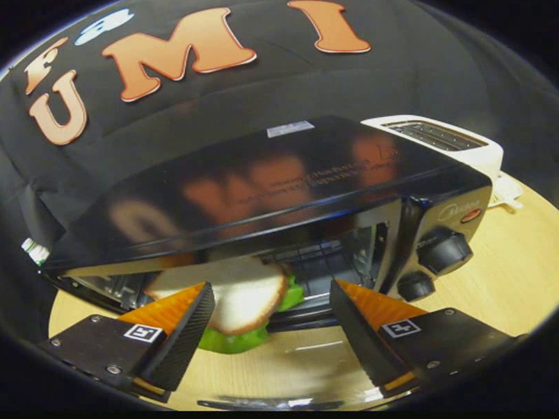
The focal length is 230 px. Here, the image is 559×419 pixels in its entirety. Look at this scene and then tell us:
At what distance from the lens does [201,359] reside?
19.9 centimetres

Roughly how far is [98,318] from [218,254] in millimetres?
74

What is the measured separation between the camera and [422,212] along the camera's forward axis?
0.085 m

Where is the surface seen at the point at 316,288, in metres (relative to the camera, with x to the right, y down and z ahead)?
(0.040, 0.096, 0.229)

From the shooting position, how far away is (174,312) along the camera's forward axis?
0.328 feet

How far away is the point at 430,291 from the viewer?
0.138 m

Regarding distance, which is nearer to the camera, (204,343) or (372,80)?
(204,343)

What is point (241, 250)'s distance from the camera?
0.107m

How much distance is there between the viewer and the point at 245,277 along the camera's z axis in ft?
0.635

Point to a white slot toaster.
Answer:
(446, 140)

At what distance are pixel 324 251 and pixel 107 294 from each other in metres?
0.257

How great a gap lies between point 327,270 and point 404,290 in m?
0.107

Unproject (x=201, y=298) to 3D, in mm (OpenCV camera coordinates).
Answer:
(-47, 62, 123)

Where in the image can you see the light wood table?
[521,274]

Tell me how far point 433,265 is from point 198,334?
0.139 meters

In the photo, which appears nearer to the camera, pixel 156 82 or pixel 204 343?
pixel 204 343

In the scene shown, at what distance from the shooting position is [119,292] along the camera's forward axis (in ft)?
0.651

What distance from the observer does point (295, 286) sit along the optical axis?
0.602 feet

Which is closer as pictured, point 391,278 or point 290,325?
point 391,278
